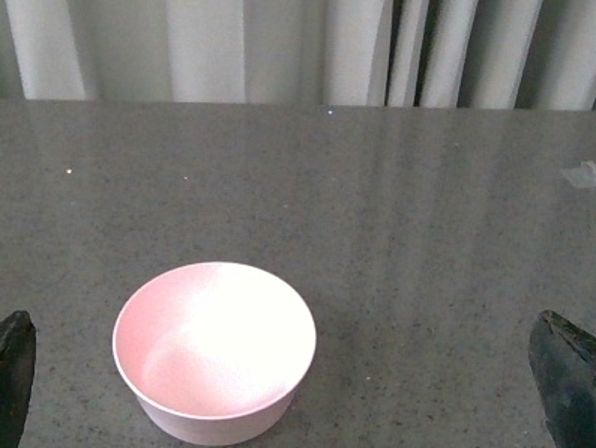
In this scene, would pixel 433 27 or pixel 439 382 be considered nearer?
pixel 439 382

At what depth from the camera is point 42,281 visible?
0.44m

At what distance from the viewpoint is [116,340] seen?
350 mm

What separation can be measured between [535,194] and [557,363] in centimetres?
51.9

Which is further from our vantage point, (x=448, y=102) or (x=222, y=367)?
(x=448, y=102)

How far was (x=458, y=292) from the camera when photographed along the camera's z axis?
0.46 metres

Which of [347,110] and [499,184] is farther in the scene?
[347,110]

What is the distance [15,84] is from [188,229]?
392mm

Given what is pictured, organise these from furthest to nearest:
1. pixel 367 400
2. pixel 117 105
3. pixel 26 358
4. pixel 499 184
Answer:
pixel 117 105 > pixel 499 184 > pixel 367 400 > pixel 26 358

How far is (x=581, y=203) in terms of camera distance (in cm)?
57.6

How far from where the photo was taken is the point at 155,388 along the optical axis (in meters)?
0.37

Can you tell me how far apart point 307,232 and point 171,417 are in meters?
0.23

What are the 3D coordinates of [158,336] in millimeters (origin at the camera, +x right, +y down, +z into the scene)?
(-93, 74, 395)

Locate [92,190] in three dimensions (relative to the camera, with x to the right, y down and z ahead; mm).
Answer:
(-193, -31, 544)

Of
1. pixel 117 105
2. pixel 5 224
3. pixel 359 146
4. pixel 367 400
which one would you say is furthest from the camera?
pixel 117 105

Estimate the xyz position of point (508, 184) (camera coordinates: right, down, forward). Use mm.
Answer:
(200, -39, 595)

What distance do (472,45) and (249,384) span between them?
0.48m

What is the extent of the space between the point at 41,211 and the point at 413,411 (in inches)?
13.72

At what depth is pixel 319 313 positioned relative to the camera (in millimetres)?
437

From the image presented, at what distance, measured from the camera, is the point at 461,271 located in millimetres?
486

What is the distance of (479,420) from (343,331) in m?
0.10

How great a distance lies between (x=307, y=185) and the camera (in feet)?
1.88

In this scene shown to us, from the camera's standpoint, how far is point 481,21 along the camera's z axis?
664 millimetres
